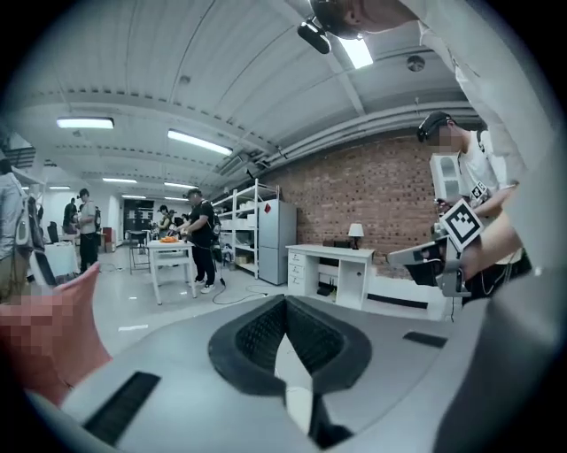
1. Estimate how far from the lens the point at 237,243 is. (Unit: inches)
136.4 inches
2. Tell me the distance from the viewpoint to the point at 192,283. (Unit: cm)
165.5 centimeters
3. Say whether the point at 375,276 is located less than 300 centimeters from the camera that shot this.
yes
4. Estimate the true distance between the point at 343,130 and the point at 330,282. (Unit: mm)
2575 millimeters
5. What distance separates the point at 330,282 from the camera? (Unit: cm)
217.6 centimeters
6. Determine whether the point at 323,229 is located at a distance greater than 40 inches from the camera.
yes
